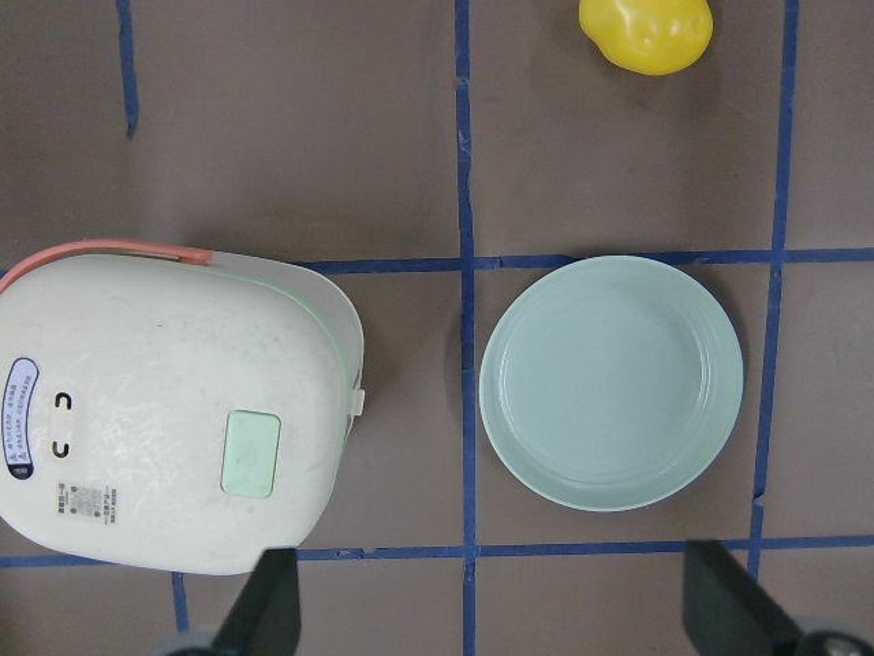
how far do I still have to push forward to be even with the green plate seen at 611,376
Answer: 0.332 m from the fingertips.
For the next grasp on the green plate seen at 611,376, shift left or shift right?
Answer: I'd say right.
